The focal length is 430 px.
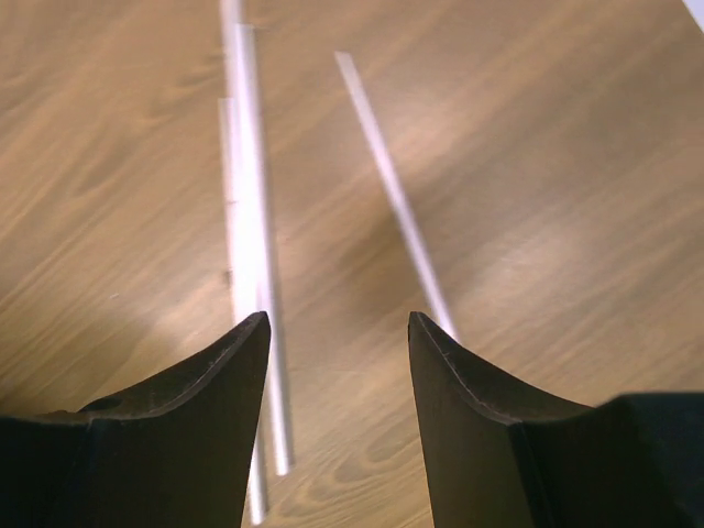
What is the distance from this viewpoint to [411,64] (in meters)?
0.201

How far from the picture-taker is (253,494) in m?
0.248

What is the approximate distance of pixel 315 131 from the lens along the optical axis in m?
0.210

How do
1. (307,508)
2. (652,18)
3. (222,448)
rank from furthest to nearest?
1. (307,508)
2. (652,18)
3. (222,448)

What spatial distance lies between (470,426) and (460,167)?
16.0 centimetres

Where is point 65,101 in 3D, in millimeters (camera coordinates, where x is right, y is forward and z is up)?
(-147, 217, 84)

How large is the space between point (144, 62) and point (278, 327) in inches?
5.84

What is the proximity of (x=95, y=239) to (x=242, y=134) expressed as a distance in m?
0.099

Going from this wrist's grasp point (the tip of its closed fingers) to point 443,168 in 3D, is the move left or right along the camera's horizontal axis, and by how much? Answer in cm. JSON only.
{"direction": "right", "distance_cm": 4.9}

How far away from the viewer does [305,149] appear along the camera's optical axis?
21.1 centimetres

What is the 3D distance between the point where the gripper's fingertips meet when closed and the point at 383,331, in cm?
8.0

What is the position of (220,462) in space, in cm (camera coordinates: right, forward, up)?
(-3.0, 9.4, -4.3)

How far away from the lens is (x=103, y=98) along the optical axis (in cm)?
21.5

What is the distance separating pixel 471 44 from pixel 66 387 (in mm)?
284

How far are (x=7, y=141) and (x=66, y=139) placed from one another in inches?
1.31

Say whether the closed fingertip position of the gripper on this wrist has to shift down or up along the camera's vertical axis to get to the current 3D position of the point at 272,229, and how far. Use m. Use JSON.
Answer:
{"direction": "up", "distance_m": 0.038}

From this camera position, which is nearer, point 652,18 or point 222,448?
point 222,448

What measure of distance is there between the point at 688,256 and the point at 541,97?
10.4cm

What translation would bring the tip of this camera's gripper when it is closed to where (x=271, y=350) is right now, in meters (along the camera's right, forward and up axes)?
(-0.039, 0.083, -0.025)

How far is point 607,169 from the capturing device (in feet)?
0.660

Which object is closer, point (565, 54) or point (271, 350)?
point (565, 54)

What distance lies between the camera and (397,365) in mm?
228

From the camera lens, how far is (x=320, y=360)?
0.231 metres

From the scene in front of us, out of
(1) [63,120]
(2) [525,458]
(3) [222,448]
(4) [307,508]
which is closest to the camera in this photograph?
(2) [525,458]

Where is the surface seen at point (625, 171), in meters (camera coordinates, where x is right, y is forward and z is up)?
(0.127, 0.201, 0.045)

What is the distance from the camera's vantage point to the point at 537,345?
8.63 inches

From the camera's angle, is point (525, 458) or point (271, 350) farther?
point (271, 350)
